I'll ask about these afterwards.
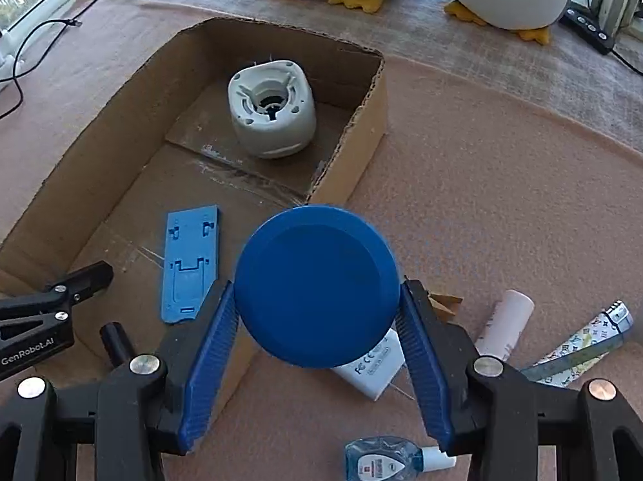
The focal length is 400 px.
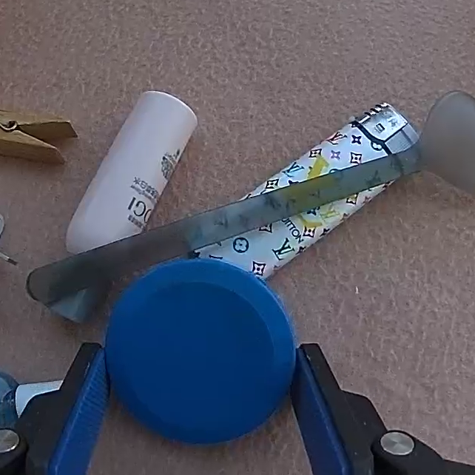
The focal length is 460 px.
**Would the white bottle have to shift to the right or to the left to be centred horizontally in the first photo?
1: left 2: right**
1: left

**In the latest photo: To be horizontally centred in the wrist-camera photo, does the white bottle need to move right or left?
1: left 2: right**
2: right

